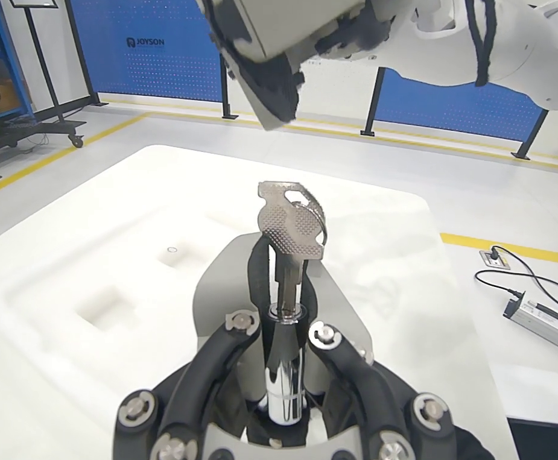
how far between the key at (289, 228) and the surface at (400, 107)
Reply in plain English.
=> Approximately 318 centimetres.
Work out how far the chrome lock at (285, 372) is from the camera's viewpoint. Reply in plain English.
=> Maybe 11 centimetres.
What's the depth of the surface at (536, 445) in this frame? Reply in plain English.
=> Approximately 42 centimetres.
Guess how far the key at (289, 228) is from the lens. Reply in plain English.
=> Roughly 11 centimetres.
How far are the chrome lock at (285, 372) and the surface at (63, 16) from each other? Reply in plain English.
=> Looks like 414 centimetres.
